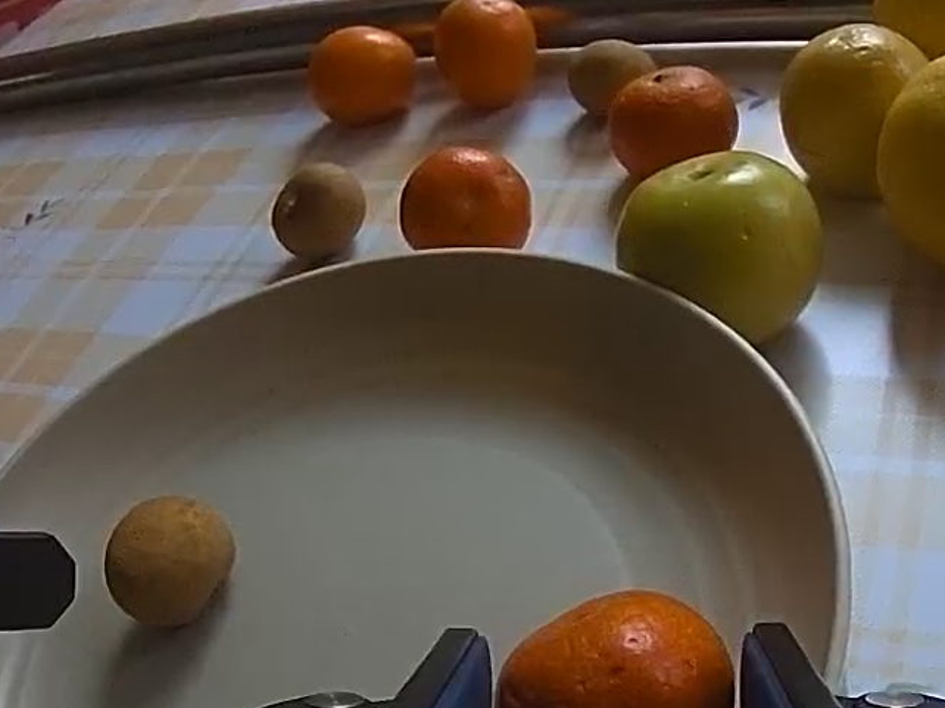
If the orange at (613, 702) tows the big lemon at (842, 84) behind it, which way is the pair heading in the image, left or right?
A) right
B) left
=> B
Split the photo with one vertical cut so the big lemon at (842, 84) and the orange at (613, 702) land in different parts: is the orange at (613, 702) in the right or left part?
A) left
B) right
=> A
To keep the green apple at (727, 231) in view, which half of the photo should you cover, the left or right?
A) left
B) right
=> A
If an ultrasonic sensor beside the lens pinged both, which echo would return last: the orange at (613, 702) or the big lemon at (842, 84)?
A) the orange
B) the big lemon
=> B
